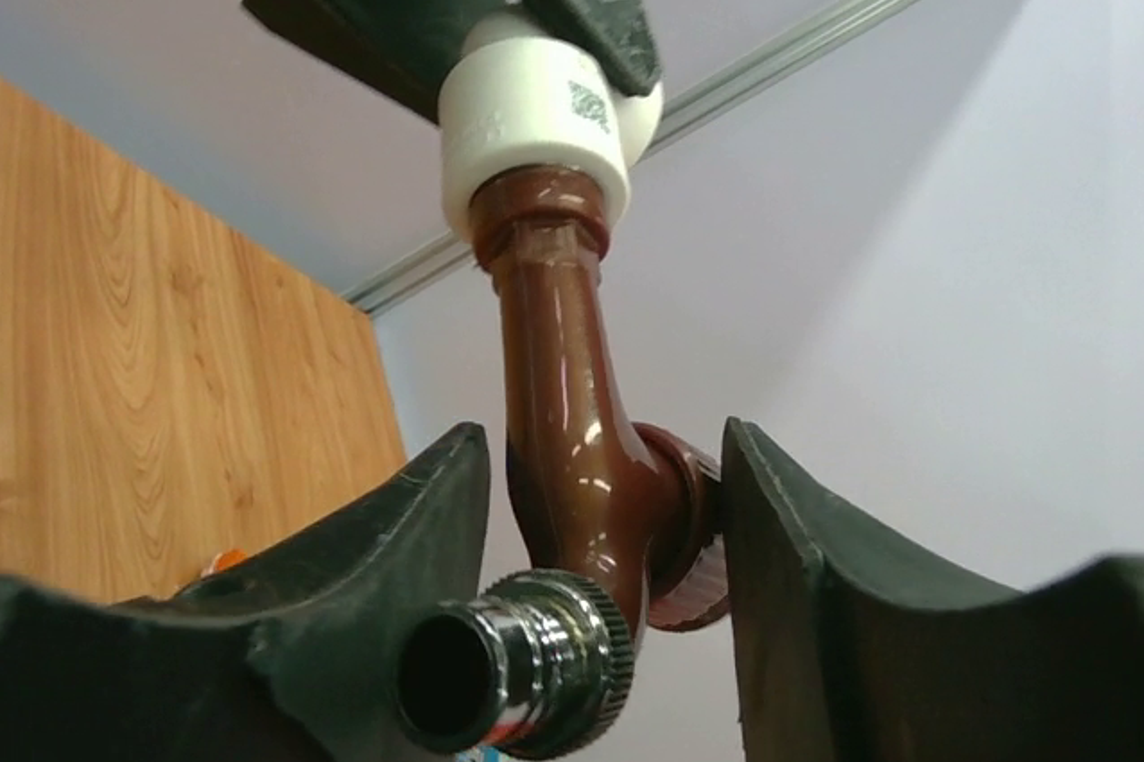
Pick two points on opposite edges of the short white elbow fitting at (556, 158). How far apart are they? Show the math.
Real span ~ 4.3 cm
Endpoints: (440, 97), (629, 196)
Span in the image = sqrt((629 - 440)**2 + (196 - 97)**2) = 213 px
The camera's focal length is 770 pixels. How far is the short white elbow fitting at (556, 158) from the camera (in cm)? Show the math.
Depth = focal length * real span / span in the image = 770 * 4.3 / 213 = 15.5 cm
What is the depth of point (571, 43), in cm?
15.7
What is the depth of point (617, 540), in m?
0.12
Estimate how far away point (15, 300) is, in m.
0.45
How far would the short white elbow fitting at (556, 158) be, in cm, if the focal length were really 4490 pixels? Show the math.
Depth = focal length * real span / span in the image = 4490 * 4.3 / 213 = 90.6 cm
